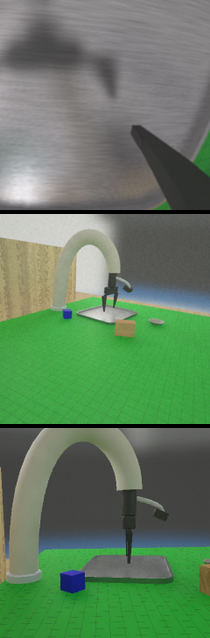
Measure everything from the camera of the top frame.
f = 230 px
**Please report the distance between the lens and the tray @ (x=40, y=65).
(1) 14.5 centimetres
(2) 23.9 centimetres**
1

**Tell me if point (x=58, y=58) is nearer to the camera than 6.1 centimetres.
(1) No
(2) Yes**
1

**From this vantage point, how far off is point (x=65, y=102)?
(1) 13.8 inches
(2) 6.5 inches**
2

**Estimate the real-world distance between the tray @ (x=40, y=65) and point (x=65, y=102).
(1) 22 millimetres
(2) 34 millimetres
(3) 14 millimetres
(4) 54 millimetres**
2

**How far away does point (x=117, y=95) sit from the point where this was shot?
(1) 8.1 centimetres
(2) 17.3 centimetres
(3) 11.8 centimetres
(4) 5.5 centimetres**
2

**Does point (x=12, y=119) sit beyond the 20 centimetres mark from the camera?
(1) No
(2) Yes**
1

